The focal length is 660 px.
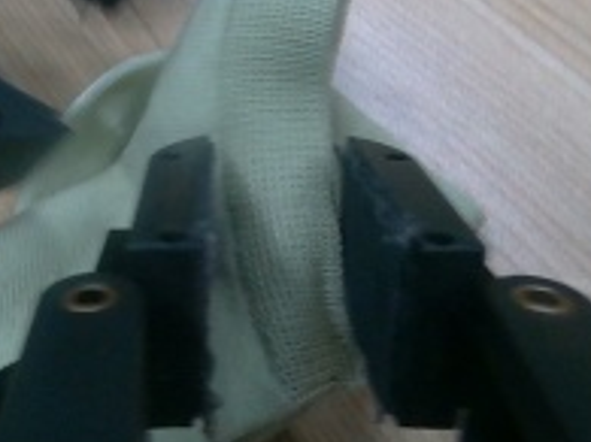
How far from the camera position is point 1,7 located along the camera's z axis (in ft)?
0.475

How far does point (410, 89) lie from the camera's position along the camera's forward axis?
13.8 centimetres

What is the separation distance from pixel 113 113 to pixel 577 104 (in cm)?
9.2

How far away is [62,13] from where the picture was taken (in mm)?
144

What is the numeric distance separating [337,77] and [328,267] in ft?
0.192

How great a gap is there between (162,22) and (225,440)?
0.305 feet

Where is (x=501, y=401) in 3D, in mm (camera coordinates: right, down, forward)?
(19, 17, 67)

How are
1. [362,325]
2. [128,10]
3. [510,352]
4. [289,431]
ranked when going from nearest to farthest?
[510,352]
[362,325]
[289,431]
[128,10]

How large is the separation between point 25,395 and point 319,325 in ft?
0.156

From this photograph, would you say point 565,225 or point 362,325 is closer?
point 362,325

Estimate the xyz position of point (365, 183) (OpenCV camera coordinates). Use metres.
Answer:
(0.009, -0.005, 0.087)

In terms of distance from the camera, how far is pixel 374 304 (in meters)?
0.082

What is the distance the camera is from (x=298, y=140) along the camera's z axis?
0.309 ft

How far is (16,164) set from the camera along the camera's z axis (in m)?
0.093

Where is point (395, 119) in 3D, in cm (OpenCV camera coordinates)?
(2.0, -2.1, 13.6)

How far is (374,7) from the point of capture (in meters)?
0.146

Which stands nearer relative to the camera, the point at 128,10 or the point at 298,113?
the point at 298,113

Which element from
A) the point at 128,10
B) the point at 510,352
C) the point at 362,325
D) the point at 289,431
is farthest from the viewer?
the point at 128,10

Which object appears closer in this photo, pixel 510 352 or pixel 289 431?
pixel 510 352

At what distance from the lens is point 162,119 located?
0.328ft

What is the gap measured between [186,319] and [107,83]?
57 mm

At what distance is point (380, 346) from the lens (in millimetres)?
80
